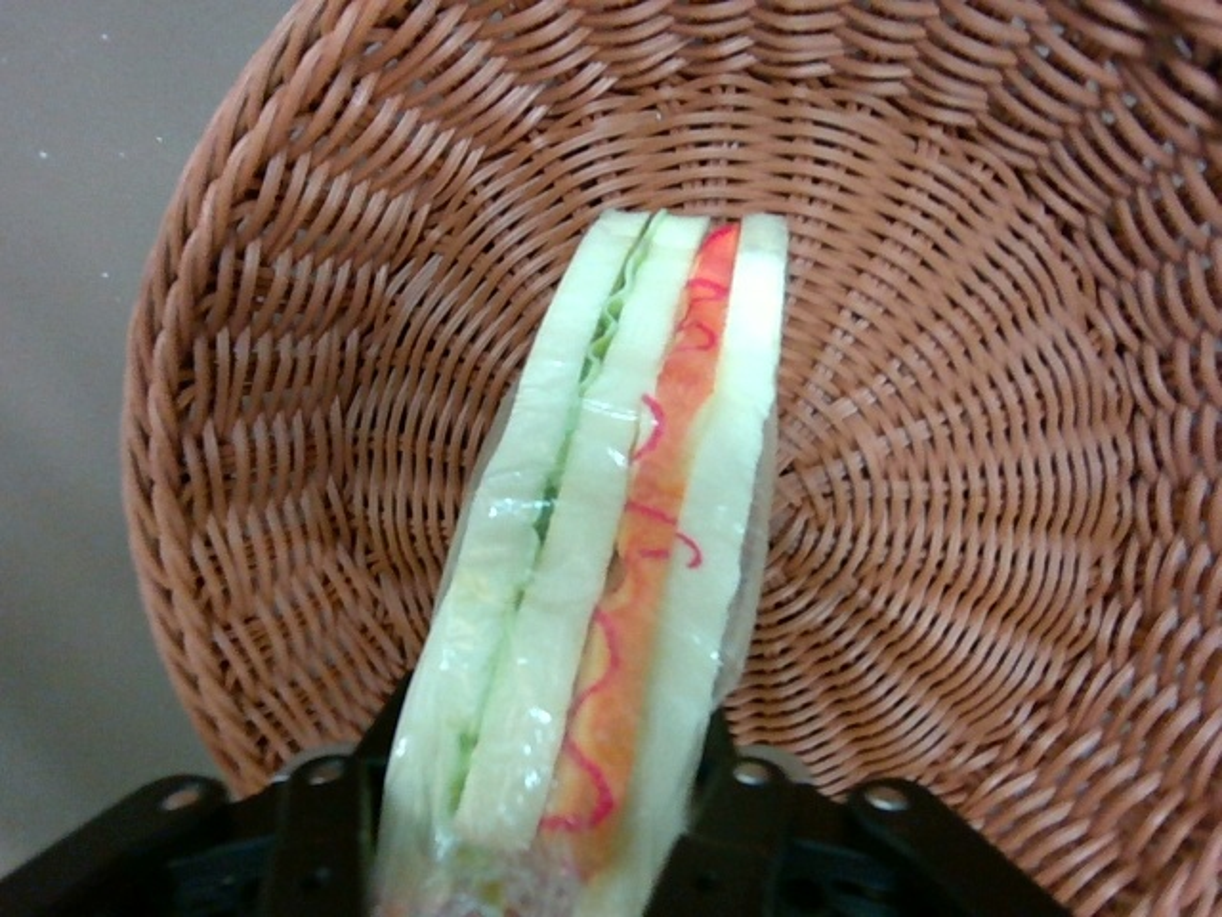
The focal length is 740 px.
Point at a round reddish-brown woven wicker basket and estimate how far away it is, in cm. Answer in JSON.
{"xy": [990, 612], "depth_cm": 20.9}
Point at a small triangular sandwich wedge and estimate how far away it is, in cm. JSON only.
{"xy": [562, 698], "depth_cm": 12.3}
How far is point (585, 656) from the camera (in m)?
0.126
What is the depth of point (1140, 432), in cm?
19.3
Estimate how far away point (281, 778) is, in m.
0.115
